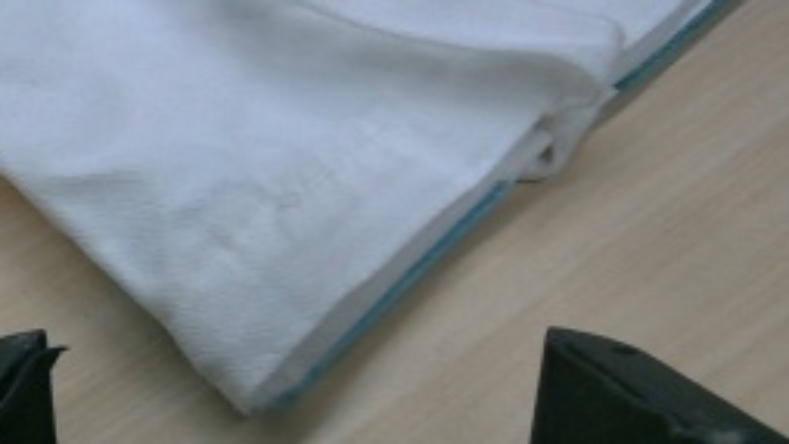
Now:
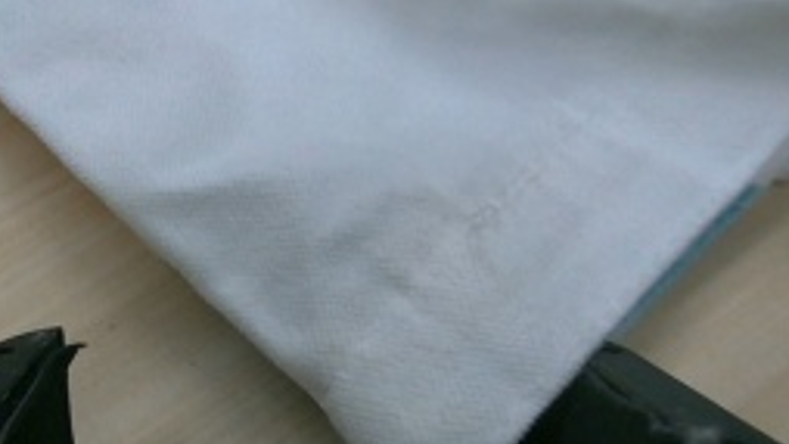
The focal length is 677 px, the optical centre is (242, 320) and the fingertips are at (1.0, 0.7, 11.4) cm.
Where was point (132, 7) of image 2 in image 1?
[43, 44]
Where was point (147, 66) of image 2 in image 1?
[53, 87]
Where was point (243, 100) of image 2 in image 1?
[126, 113]
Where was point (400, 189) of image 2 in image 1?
[231, 178]
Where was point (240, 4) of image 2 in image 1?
[136, 48]
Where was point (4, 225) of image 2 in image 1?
out of view
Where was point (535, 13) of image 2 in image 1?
[352, 58]
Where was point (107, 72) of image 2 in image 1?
[26, 94]
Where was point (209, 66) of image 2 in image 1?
[102, 88]
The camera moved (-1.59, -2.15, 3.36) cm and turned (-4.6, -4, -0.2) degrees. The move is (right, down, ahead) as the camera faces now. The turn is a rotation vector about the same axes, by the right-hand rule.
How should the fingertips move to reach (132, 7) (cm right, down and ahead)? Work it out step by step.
Same point in image 1: (43, 44)
Lens distortion: small
Corrected for the turn = (43, 44) rotated by (4.6, 4, 0.2) degrees = (88, -17)
Disparity in x = 88 - 132 = -44 px
Pixels from centre = 88 - 242 = -154 px
Depth = (focal length * move right - pixels from centre * move ahead) / disparity = (677 * (-1.59) - (-154) * 3.36) / (-44) = (-1076.43 - (-517.44)) / (-44) = -558.99 / (-44) = 12.7 cm
Right of the camera = (x - centre x) * depth / focal length = (132 - 242) * 12.7 / 677 = -2.1 cm
Down from the camera = (y - centre y) * depth / focal length = (7 - 320) * 12.7 / 677 = -5.9 cm
Offset = (right, down, depth) - fingertips = (-2.1, -5.9, 12.7) - (1.0, 0.7, 11.4) = (-3.1, -6.6, 1.3) cm
Between the fingers? no
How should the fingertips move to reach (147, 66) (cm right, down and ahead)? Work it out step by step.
Same point in image 1: (53, 87)
Lens distortion: small
Corrected for the turn = (53, 87) rotated by (4.6, 4, 0.2) degrees = (99, 28)
Disparity in x = 99 - 147 = -48 px
Pixels from centre = 99 - 242 = -143 px
Depth = (focal length * move right - pixels from centre * move ahead) / disparity = (677 * (-1.59) - (-143) * 3.36) / (-48) = (-1076.43 - (-480.48)) / (-48) = -595.95 / (-48) = 12.4 cm
Right of the camera = (x - centre x) * depth / focal length = (147 - 242) * 12.4 / 677 = -1.7 cm
Down from the camera = (y - centre y) * depth / focal length = (66 - 320) * 12.4 / 677 = -4.7 cm
Offset = (right, down, depth) - fingertips = (-1.7, -4.7, 12.4) - (1.0, 0.7, 11.4) = (-2.7, -5.4, 1.0) cm
Between the fingers? no
